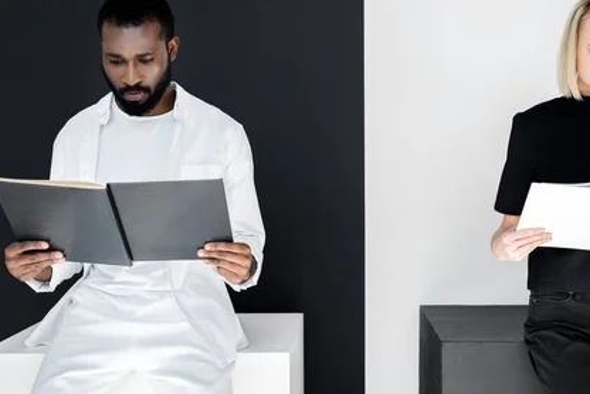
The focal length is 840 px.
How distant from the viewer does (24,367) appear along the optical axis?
2.27m

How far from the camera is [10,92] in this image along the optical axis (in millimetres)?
3002

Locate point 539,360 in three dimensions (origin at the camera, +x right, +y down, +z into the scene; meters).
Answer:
(0.64, 0.43, 2.15)

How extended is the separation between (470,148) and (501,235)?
32.0 inches

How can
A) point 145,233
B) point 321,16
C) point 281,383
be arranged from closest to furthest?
1. point 145,233
2. point 281,383
3. point 321,16

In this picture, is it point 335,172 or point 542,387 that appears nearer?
point 542,387

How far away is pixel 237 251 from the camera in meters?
1.97

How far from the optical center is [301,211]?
298 centimetres

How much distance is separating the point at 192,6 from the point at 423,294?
4.32 feet

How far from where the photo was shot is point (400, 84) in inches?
117

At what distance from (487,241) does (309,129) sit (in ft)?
2.48

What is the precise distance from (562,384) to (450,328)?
0.52 m

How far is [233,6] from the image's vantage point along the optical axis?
2.96m

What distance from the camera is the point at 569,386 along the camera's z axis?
2.07 metres

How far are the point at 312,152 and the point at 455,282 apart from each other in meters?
0.70

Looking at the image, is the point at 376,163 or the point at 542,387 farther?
the point at 376,163

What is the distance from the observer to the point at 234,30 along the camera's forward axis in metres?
2.95

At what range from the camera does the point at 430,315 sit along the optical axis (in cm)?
282

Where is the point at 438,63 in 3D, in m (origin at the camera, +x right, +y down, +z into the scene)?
(0.51, -0.48, 2.96)

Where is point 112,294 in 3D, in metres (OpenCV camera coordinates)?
(-0.46, 0.25, 2.17)

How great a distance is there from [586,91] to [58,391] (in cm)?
162

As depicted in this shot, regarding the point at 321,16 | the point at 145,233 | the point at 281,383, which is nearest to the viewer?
the point at 145,233

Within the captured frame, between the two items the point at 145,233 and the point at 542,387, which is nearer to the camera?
the point at 145,233
